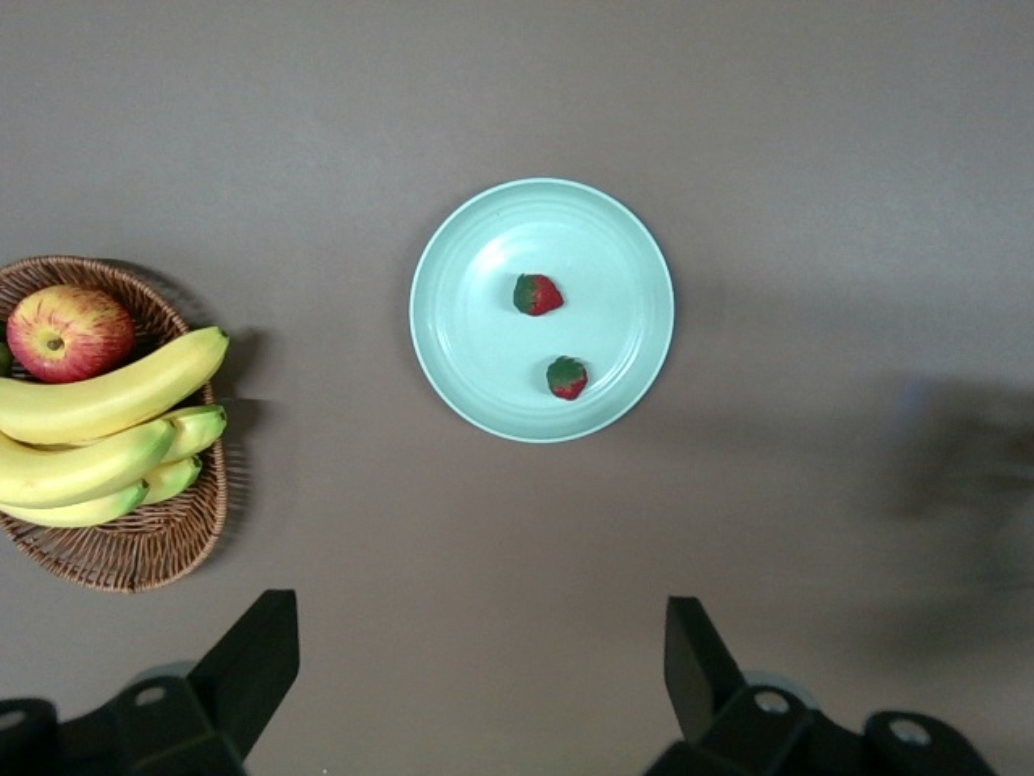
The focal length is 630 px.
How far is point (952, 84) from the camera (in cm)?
44.8
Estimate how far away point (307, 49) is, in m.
0.453
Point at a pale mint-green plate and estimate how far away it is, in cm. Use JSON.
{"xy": [470, 346], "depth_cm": 49.5}
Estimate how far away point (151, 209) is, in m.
0.483
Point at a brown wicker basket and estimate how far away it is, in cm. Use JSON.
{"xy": [131, 558], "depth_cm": 53.8}
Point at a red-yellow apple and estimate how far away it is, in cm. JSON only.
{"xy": [70, 332], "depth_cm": 43.5}
